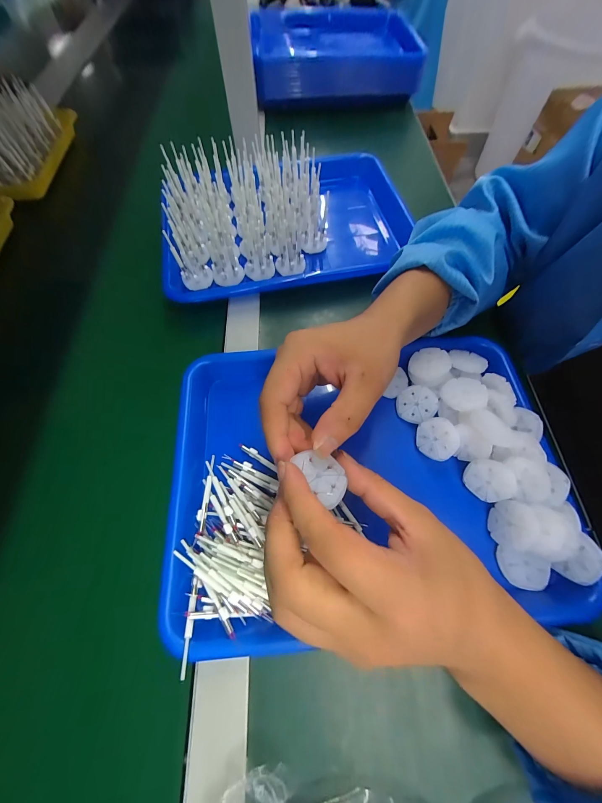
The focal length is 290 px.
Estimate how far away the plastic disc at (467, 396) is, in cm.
26.9
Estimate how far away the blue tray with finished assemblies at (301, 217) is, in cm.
39.9
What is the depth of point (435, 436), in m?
0.26
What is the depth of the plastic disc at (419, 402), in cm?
28.7
